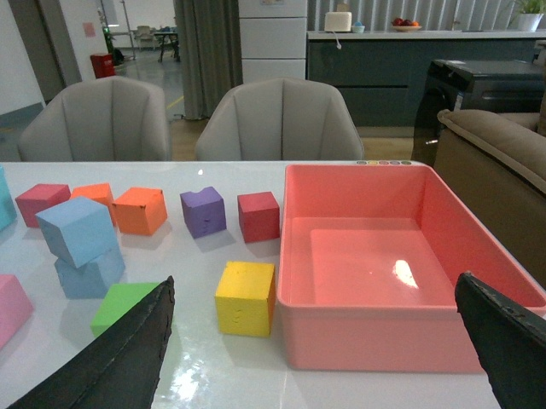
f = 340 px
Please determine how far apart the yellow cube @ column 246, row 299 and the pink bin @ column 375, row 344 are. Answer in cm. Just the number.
14
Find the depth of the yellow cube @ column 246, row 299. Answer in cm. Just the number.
37
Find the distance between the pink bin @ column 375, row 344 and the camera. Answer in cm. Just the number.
33
